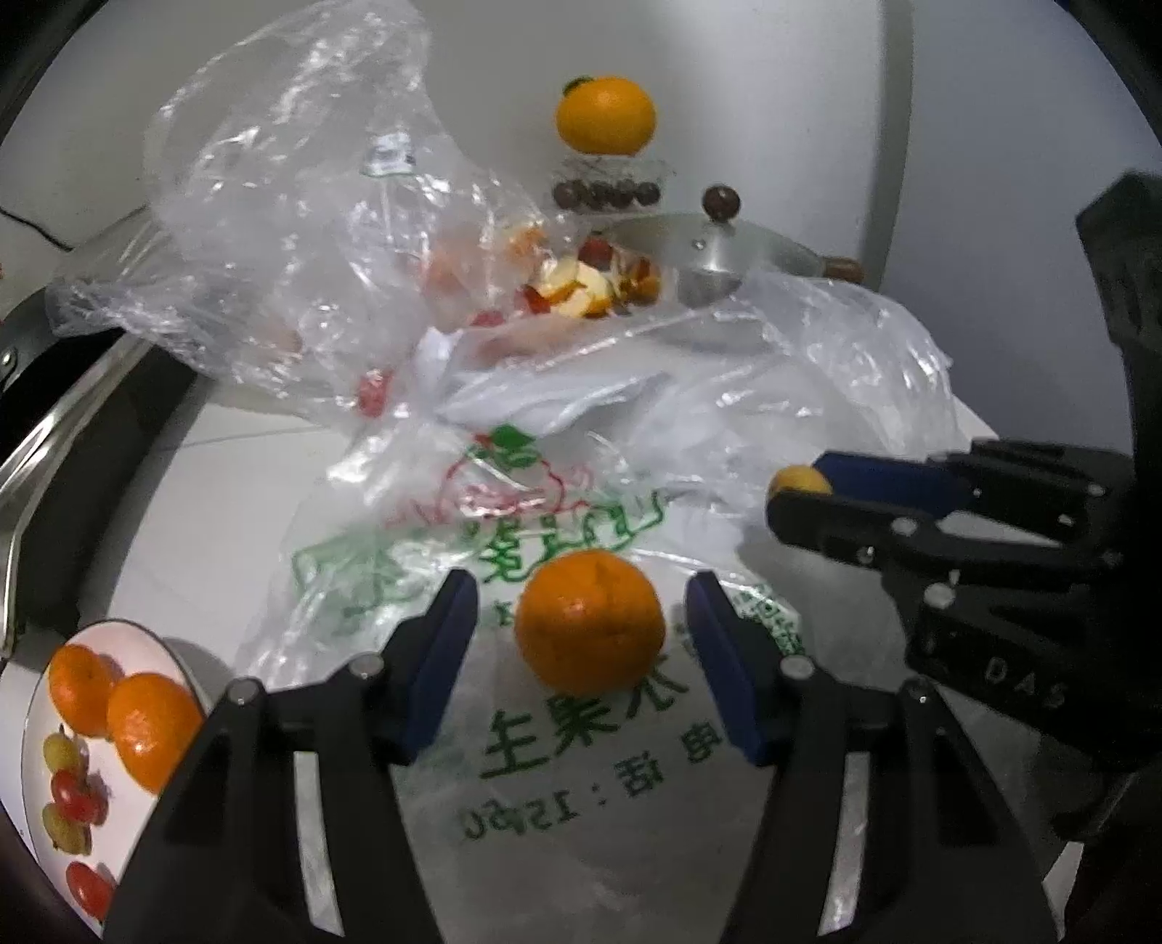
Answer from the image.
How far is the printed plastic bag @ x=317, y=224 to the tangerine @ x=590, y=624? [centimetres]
23.2 centimetres.
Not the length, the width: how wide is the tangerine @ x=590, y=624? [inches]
1.7 inches.
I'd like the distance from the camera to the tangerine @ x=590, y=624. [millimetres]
115 millimetres.
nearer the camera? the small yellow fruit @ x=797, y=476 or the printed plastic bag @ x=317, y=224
The small yellow fruit.
